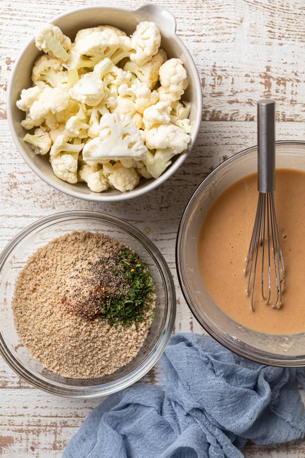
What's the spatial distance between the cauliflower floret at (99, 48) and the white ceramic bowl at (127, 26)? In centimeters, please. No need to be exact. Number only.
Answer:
5
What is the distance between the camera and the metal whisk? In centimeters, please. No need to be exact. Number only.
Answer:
64
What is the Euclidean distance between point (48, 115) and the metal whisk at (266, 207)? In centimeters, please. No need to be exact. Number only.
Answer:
27
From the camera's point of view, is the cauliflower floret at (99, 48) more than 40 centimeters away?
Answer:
Yes
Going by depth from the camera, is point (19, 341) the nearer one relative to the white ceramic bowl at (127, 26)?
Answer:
No
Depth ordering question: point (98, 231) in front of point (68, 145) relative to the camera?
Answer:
No
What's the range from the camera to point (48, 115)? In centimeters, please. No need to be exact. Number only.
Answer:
60
